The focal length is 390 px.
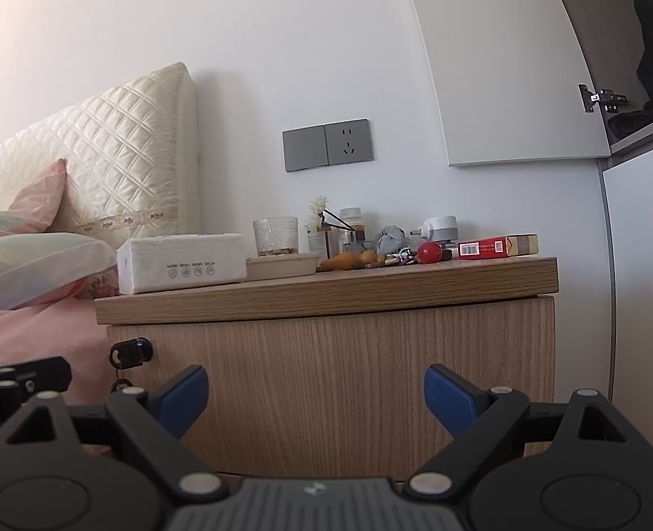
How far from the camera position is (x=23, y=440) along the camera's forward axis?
0.060 metres

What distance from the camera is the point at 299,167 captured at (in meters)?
0.745

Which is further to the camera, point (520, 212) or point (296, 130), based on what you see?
point (296, 130)

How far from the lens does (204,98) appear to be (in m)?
0.782

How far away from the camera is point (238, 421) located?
304 millimetres

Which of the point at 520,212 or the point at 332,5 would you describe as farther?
the point at 332,5

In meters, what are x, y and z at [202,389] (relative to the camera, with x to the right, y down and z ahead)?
(-0.040, 0.040, 0.119)

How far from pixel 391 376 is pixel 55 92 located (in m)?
1.187

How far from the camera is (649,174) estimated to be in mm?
459

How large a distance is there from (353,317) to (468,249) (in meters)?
0.210

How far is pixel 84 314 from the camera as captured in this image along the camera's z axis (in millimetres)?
442

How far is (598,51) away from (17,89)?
163.4 cm

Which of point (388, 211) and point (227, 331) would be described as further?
point (388, 211)

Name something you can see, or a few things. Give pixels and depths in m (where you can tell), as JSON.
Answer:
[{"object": "shallow dish", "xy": [284, 265], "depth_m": 0.496}, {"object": "wooden nightstand", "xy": [325, 287], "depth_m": 0.276}, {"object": "red box", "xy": [491, 246], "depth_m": 0.389}, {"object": "white tissue pack", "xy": [181, 262], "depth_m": 0.391}, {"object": "red ball", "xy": [429, 251], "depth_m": 0.486}, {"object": "glass cup", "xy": [275, 236]}]

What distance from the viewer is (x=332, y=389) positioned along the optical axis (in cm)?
28.5

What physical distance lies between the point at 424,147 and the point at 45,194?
2.498ft

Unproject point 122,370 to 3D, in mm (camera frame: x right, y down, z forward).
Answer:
(-193, 98, 327)

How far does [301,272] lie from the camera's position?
51.3 centimetres
